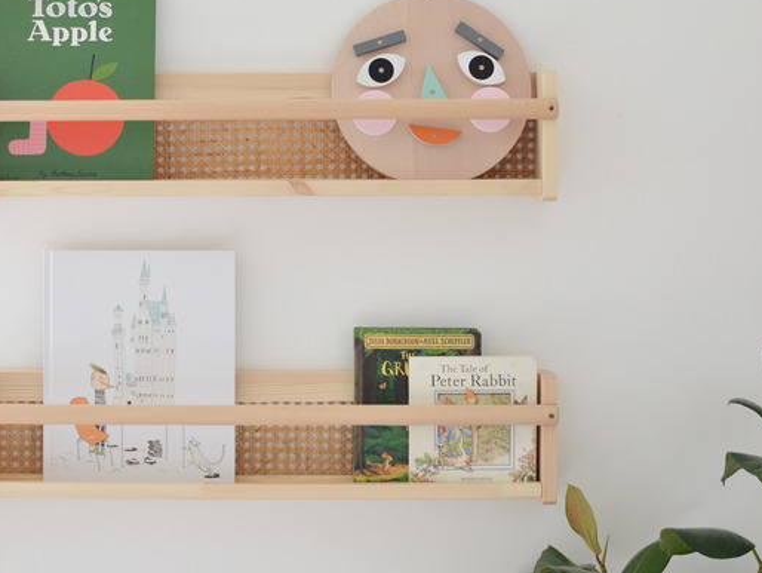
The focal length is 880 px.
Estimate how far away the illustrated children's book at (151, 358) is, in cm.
134.3
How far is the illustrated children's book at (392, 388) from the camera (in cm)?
133.9
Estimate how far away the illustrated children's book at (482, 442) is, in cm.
131.9
